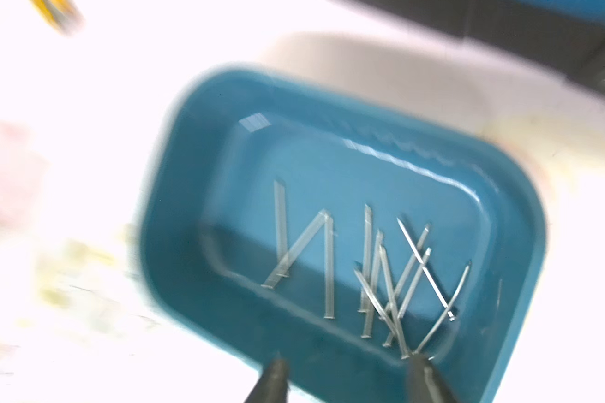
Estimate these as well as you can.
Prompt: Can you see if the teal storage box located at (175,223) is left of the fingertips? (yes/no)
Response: yes

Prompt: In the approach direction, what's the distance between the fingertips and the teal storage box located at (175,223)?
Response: 14.3 cm

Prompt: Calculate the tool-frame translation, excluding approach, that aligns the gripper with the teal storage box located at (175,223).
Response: left: 13.4 cm, down: 3.6 cm

